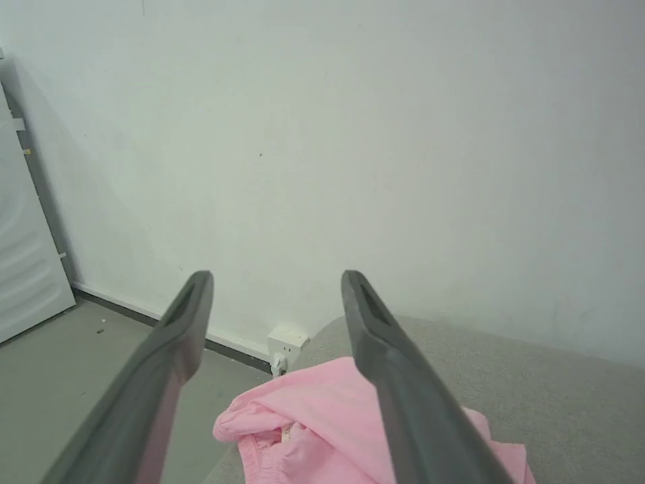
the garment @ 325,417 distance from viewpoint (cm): 25.9
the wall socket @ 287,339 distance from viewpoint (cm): 76.9
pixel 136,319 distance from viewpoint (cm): 107.2
